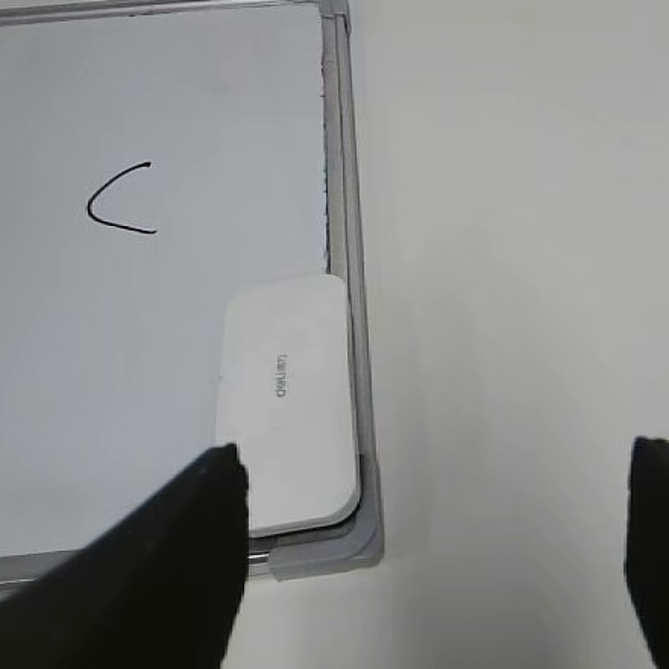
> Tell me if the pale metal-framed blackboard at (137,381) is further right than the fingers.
Nope.
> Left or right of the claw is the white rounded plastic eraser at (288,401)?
Left.
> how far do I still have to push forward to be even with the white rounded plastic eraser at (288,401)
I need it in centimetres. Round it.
19 centimetres.
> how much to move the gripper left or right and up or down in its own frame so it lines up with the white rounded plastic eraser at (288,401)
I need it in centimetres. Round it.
6 centimetres left and 9 centimetres down.
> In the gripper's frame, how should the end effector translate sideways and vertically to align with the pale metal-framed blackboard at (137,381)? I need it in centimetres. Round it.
15 centimetres left and 10 centimetres down.
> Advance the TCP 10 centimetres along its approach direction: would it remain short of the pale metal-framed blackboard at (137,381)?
Yep.
